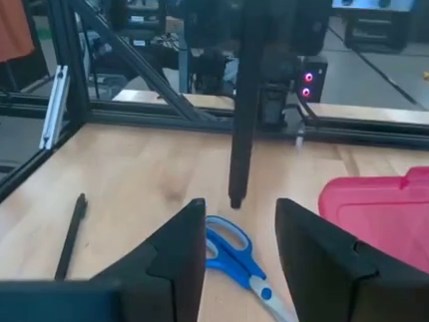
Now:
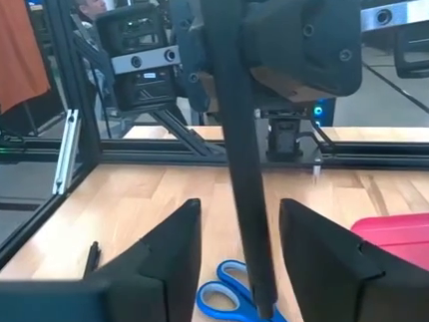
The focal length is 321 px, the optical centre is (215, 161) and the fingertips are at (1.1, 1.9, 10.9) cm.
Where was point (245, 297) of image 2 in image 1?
[224, 248]
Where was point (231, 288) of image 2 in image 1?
[211, 239]
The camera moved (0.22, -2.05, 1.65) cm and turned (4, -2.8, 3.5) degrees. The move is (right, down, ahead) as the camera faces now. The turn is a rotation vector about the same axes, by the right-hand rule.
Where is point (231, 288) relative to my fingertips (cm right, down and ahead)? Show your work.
Same point in image 1: (211, 239)
Lens distortion: small
With the camera's turn undone = (211, 239) rotated by (-4, 2.8, -3.5) degrees = (232, 263)
Disparity in y = 263 - 288 = -25 px
Pixels from centre = 263 - 161 = 102 px
Depth = (focal length * move down - pixels from centre * move ahead) / disparity = (321 * (-2.05) - 102 * 1.65) / (-25) = (-658.05 - 168.3) / (-25) = -826.35 / (-25) = 33.1 cm
Right of the camera: about 1.8 cm
Down from the camera: about 13.1 cm
Offset = (right, down, depth) - fingertips = (1.8, 13.1, 33.1) - (1.1, 1.9, 10.9) = (0.7, 11.2, 22.2) cm
Between the fingers? no
